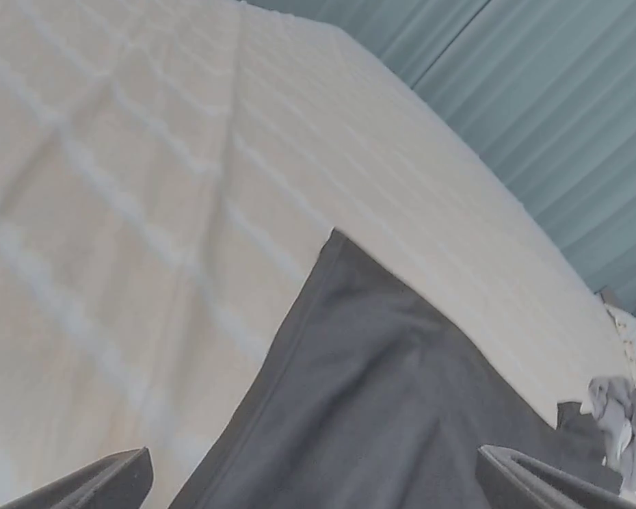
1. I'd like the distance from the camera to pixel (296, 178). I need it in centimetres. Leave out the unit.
34.8
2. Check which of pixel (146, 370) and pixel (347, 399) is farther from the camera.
pixel (347, 399)
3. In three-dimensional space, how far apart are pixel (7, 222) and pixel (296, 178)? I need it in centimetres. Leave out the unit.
24.9
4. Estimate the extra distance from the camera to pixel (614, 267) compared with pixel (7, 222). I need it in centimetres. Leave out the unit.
123.9
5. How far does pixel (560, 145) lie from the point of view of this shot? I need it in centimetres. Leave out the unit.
126.6
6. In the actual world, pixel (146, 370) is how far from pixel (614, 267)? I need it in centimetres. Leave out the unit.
194.9
